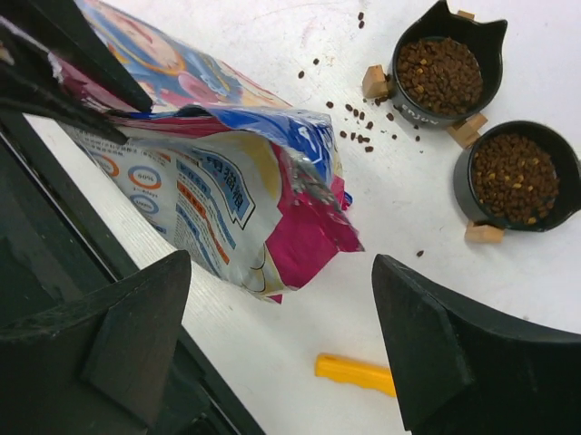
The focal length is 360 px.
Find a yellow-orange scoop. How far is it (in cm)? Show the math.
Pixel: (339, 369)
Edge pixels: (354, 383), (360, 361)
Size in pixels = sqrt((360 - 354)^2 + (383 - 361)^2) = 23 px
Real size: about 2.4 cm
Depth = focal length * real size / size in pixels = 360 * 2.4 / 23 = 37.6 cm
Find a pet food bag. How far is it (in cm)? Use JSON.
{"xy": [249, 233], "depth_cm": 18.9}
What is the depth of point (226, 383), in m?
0.412
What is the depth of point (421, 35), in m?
0.426
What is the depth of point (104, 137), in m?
0.145
